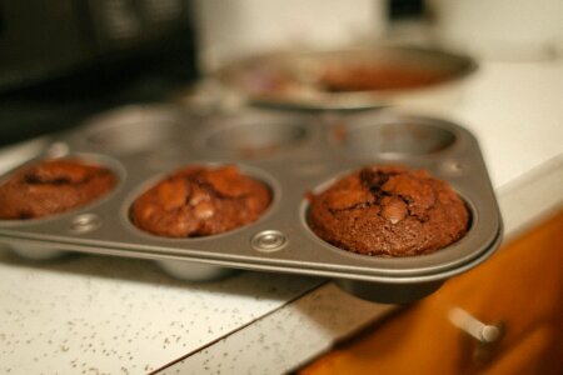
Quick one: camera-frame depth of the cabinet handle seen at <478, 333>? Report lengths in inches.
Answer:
Looks like 14.2 inches.
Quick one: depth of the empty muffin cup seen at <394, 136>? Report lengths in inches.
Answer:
Looks like 16.6 inches.
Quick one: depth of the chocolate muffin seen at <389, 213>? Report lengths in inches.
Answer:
Looks like 12.6 inches.
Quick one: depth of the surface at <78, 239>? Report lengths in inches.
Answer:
Looks like 12.8 inches.
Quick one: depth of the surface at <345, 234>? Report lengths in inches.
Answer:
Looks like 12.5 inches.
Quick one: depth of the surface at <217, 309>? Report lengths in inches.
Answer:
Looks like 12.4 inches.
